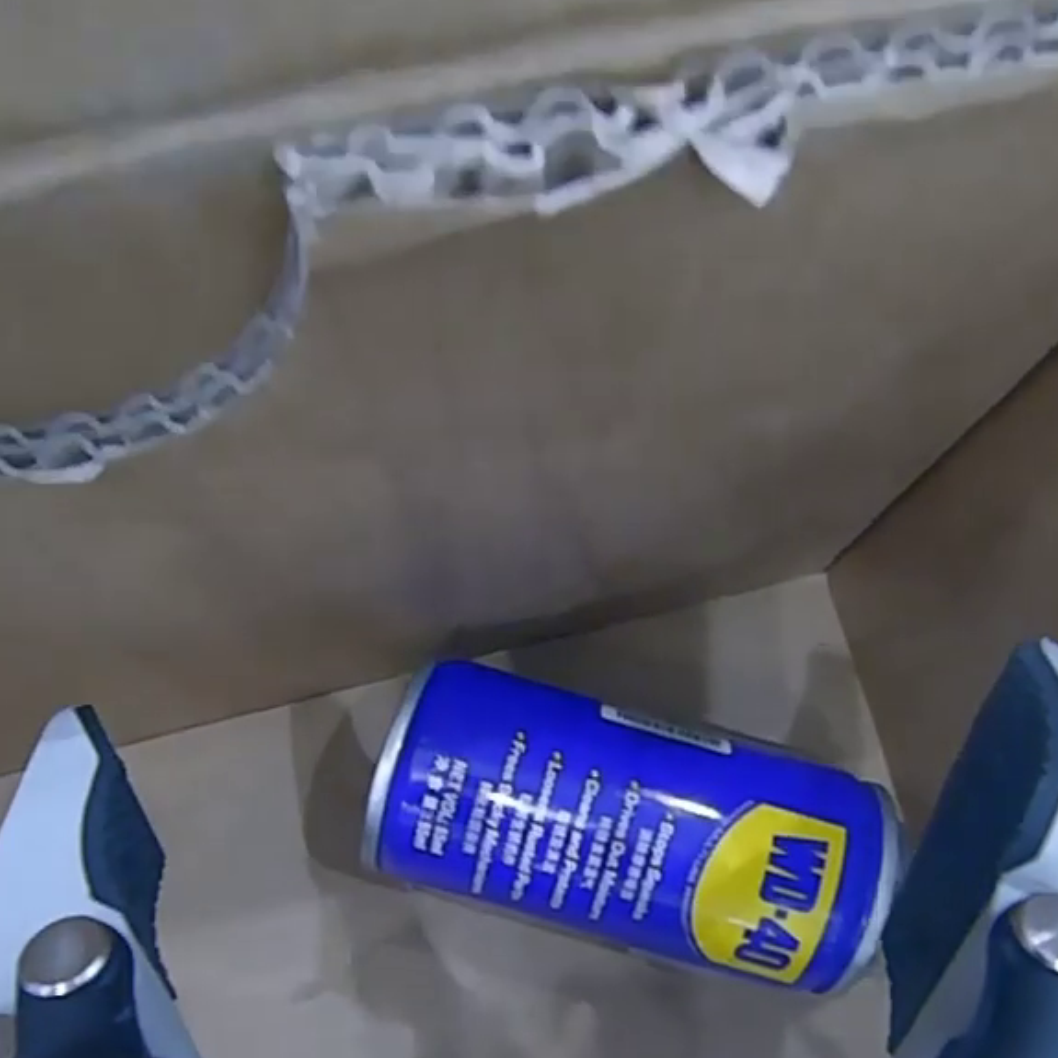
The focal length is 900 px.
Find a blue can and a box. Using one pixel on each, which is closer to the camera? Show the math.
Blue can: pixel (624, 854), depth ≈ 15.7 cm
Box: pixel (538, 194), depth ≈ 6.9 cm
Comparison: 6.9 < 15.7
Answer: box
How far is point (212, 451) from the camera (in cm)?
9.4
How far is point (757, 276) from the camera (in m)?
0.087
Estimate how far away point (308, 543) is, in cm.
12.4
